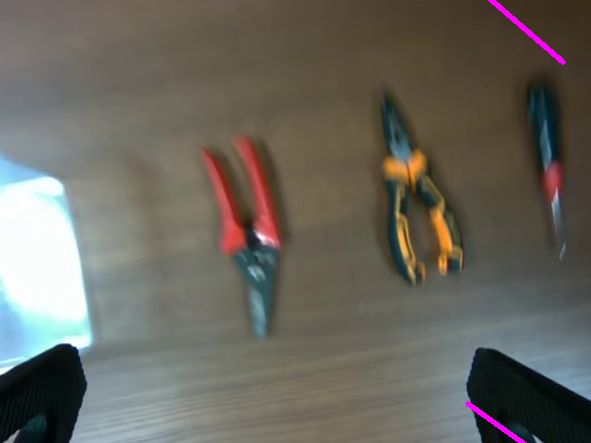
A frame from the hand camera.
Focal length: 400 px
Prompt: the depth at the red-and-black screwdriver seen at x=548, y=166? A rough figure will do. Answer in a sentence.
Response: As far as I can tell, the red-and-black screwdriver seen at x=548, y=166 is 344 millimeters from the camera.

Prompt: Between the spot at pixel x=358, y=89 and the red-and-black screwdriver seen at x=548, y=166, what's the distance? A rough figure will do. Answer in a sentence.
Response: From the spot at pixel x=358, y=89 to the red-and-black screwdriver seen at x=548, y=166 it is 173 millimeters.

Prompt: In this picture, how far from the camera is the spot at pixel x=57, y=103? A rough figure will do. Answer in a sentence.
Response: From where the picture was taken, the spot at pixel x=57, y=103 is about 353 millimeters away.

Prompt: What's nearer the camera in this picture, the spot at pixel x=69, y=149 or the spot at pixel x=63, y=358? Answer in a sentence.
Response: The nearer to the camera, of the spot at pixel x=69, y=149 and the spot at pixel x=63, y=358, is the spot at pixel x=63, y=358.

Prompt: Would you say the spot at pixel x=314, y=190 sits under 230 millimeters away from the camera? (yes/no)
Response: No.

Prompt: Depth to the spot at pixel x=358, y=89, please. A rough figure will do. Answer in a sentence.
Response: The camera depth at the spot at pixel x=358, y=89 is 352 millimeters.

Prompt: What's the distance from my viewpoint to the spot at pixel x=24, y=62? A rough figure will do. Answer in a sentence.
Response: The distance between the lens and the spot at pixel x=24, y=62 is 355 millimeters.

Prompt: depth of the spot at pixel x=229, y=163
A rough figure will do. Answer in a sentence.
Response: The camera is separated from the spot at pixel x=229, y=163 by 351 millimeters.

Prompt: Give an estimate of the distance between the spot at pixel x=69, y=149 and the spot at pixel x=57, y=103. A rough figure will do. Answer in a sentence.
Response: Between the spot at pixel x=69, y=149 and the spot at pixel x=57, y=103, the distance is 44 millimeters.

